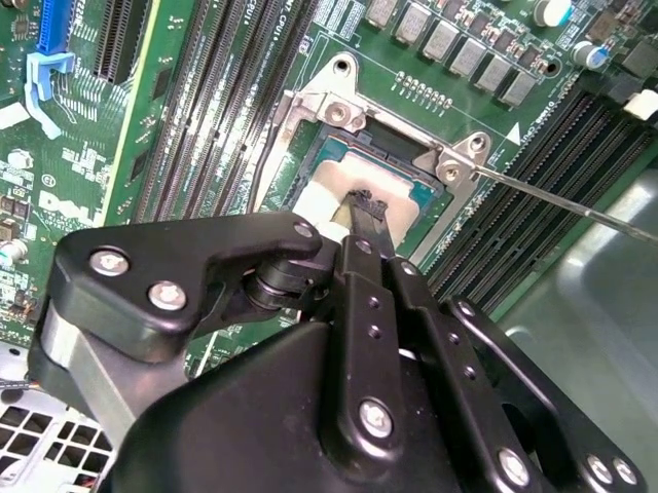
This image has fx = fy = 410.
Looking through the camera, the spot at (353, 396) is about 64 mm away.
Looking through the camera, the spot at (85, 363) is about 67 mm away.
Looking through the camera, the spot at (277, 273) is about 108 mm away.
Looking through the camera, the spot at (463, 130) is about 145 mm away.
Looking through the camera, the spot at (447, 61) is about 128 mm away.
